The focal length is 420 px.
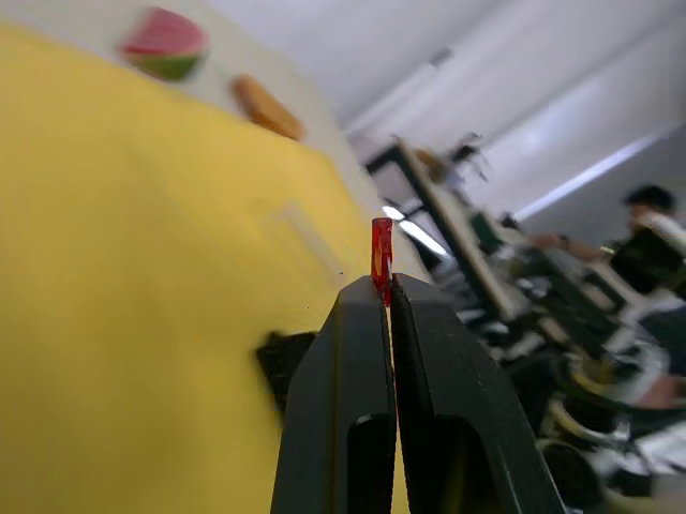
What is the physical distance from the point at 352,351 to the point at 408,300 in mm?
18

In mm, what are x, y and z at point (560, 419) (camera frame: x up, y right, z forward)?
(-143, 189, 367)

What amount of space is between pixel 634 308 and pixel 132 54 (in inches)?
17.11

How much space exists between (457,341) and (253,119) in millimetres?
481

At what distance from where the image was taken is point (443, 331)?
7.0 cm

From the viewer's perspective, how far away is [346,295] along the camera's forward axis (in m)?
0.084

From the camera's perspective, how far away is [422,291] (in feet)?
0.274

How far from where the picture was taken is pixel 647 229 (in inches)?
10.99

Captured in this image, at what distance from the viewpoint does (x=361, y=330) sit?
7.0 centimetres

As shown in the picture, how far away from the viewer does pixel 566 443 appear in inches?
14.65

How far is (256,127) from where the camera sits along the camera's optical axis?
1.534ft

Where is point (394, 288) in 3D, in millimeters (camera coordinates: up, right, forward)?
(-7, 11, 90)

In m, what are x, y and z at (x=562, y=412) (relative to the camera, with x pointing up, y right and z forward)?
(-0.137, 0.190, 0.365)

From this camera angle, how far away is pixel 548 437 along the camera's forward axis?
37.4 centimetres

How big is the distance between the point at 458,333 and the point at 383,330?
1.2 cm

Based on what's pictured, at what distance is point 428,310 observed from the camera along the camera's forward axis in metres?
0.075
